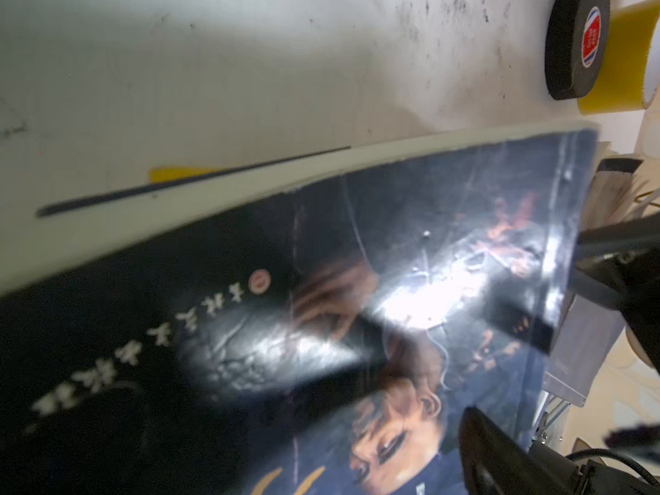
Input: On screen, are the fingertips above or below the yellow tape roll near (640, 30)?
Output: below
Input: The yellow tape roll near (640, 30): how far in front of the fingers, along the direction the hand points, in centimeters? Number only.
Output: 25.8
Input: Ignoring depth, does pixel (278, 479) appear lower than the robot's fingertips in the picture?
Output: yes
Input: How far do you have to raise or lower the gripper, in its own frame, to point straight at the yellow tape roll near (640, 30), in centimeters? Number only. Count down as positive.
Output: -13.2
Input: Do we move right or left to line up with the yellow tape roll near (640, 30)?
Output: right
